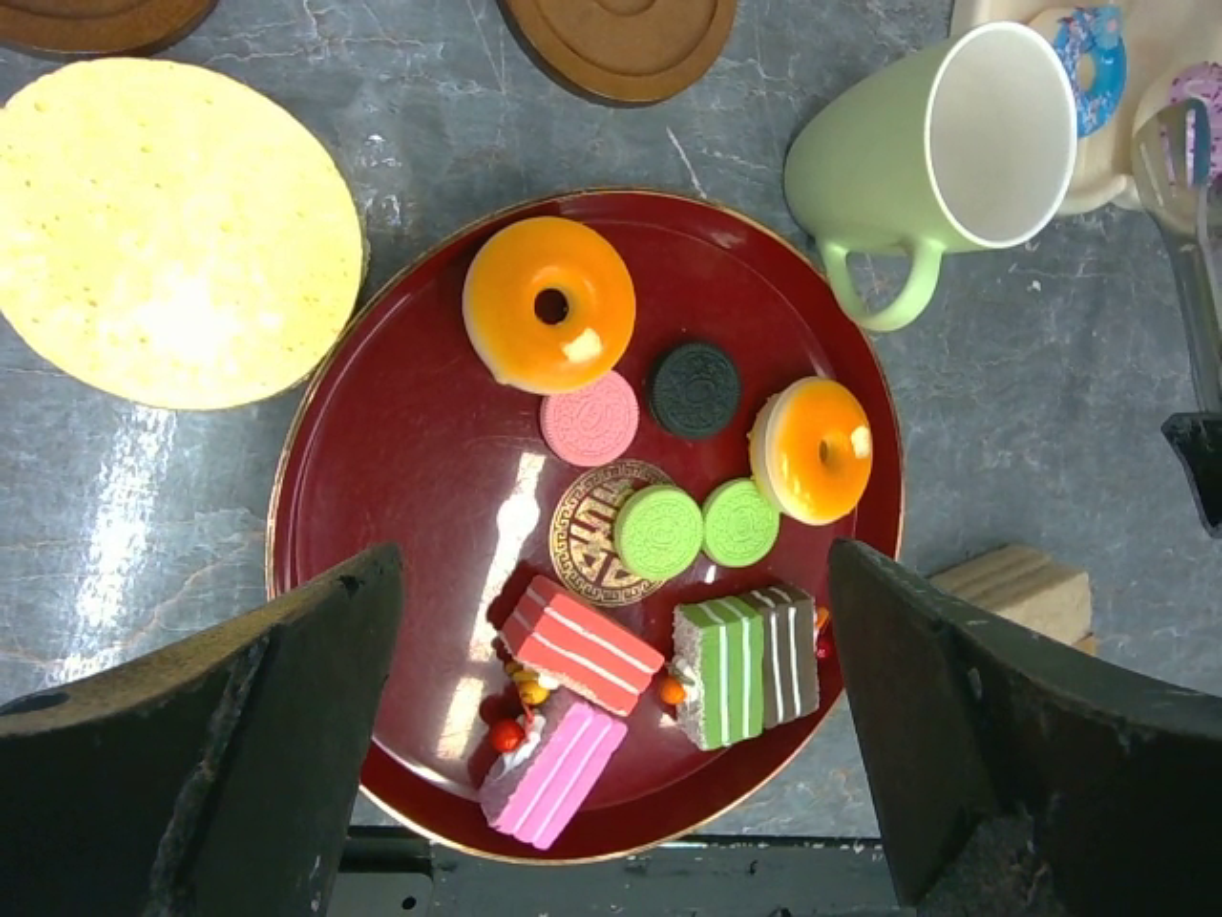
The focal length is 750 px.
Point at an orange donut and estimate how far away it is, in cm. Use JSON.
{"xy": [548, 300], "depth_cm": 29.5}
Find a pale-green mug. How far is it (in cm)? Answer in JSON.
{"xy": [995, 142], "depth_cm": 31.6}
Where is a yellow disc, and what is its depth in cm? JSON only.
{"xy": [184, 249], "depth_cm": 23.1}
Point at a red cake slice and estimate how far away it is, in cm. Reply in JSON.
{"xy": [562, 639], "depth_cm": 31.6}
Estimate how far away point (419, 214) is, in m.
0.296
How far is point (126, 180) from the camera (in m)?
0.222
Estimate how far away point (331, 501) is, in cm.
29.3
